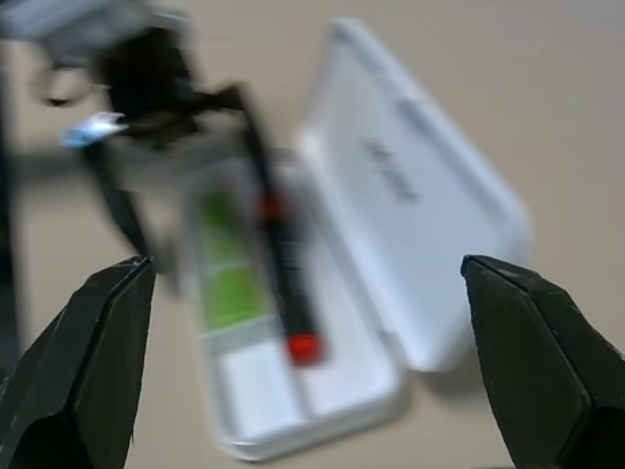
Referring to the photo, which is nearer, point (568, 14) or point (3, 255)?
point (568, 14)

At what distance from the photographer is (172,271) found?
1.042 feet

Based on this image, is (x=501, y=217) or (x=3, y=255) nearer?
(x=501, y=217)

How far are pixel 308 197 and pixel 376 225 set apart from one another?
7.2cm

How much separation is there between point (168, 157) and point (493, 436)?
0.291 m

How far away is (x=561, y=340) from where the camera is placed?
87mm

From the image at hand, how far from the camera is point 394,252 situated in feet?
0.873

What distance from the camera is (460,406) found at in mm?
238

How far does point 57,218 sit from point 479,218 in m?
0.292

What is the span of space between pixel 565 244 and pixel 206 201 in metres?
0.212

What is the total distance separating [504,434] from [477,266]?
0.108ft

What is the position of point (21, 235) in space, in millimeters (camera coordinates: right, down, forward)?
(-204, 0, 358)

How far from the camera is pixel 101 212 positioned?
0.365 m

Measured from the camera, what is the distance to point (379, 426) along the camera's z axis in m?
0.236

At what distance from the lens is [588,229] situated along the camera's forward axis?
0.974ft

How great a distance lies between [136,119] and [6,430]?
0.259 metres

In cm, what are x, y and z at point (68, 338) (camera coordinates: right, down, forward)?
(-4.1, 1.8, 8.7)

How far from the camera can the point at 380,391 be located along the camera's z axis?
0.797 ft

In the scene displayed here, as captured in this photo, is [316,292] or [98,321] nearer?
[98,321]

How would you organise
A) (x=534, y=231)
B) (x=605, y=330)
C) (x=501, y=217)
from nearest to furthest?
(x=501, y=217)
(x=605, y=330)
(x=534, y=231)

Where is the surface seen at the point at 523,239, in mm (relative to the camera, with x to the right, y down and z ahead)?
(71, 2, 186)

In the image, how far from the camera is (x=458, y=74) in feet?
1.388

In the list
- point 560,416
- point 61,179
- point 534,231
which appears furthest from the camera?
point 61,179
